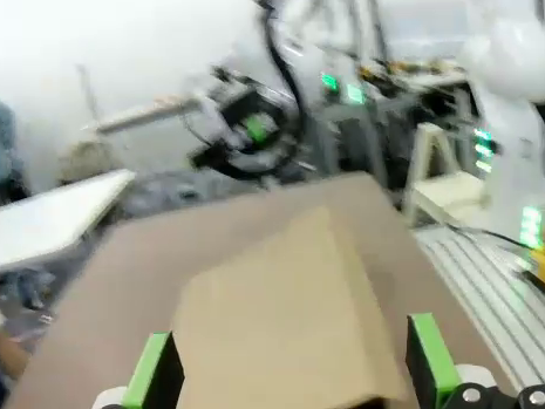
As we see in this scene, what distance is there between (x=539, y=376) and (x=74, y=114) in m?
4.376

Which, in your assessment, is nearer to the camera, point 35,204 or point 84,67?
point 35,204

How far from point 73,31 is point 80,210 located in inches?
132.31

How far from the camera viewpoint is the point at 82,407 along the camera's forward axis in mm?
422

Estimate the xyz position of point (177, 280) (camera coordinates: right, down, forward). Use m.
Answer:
(-0.151, 0.120, 0.655)

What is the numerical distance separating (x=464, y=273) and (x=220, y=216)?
48.3cm

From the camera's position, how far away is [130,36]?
3683mm

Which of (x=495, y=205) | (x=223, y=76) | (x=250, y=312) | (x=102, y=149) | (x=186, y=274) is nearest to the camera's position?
(x=250, y=312)

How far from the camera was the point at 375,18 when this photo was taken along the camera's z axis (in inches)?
94.82

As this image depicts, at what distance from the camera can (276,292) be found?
406mm

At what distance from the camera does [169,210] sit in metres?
3.149

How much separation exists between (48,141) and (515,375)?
4563 millimetres

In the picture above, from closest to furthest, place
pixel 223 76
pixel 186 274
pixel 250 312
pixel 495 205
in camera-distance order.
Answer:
pixel 250 312 → pixel 223 76 → pixel 186 274 → pixel 495 205

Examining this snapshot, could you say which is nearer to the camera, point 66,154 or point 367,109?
point 367,109

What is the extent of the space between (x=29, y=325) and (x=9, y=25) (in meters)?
3.174

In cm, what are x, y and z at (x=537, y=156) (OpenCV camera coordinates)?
(45.8, -8.6, 63.3)

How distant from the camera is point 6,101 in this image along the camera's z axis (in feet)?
12.618

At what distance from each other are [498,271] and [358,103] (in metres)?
1.699

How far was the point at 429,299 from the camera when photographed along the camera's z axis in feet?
1.565

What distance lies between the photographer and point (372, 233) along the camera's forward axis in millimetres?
654

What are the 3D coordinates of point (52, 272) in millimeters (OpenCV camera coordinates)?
(-1604, 485, 2776)

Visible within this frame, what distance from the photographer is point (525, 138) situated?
0.627 meters

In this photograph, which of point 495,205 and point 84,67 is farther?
point 84,67
